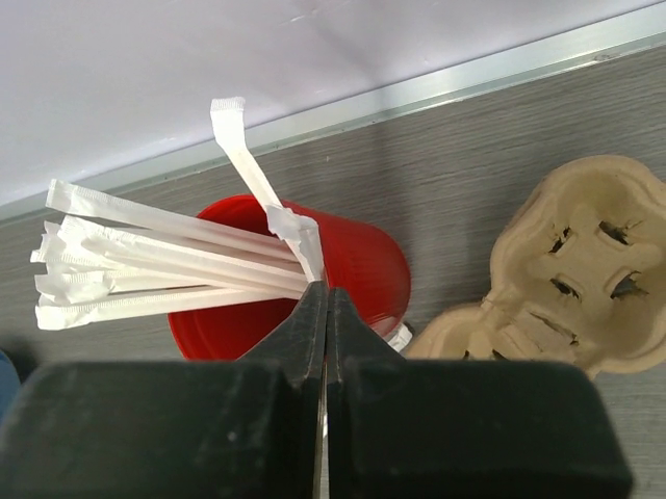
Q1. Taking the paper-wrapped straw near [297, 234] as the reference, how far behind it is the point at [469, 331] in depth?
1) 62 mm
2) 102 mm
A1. 2

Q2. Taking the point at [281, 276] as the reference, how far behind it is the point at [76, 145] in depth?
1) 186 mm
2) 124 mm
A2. 1

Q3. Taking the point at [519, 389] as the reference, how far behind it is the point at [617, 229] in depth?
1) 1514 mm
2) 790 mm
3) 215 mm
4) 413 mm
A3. 3

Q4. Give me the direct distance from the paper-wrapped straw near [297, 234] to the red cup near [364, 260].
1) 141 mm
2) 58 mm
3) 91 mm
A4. 3

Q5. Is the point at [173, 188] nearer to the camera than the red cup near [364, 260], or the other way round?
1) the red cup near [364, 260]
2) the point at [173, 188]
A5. 1

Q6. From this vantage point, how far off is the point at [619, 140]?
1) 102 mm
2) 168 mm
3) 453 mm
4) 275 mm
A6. 4

